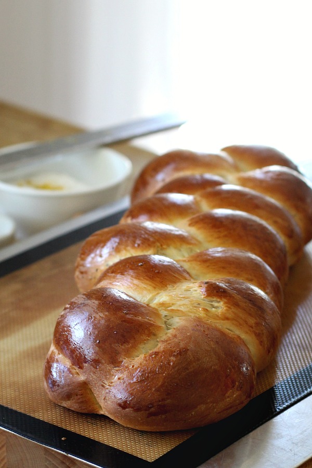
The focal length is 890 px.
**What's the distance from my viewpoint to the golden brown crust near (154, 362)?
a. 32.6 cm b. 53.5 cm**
b. 53.5 cm

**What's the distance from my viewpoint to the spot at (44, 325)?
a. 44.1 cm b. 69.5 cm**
b. 69.5 cm

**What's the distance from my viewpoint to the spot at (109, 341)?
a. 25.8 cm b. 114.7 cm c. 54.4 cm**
c. 54.4 cm

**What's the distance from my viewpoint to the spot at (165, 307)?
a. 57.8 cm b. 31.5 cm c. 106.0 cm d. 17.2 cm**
a. 57.8 cm

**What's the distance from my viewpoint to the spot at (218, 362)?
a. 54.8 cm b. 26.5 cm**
a. 54.8 cm

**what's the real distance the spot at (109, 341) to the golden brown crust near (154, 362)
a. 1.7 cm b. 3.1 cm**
b. 3.1 cm

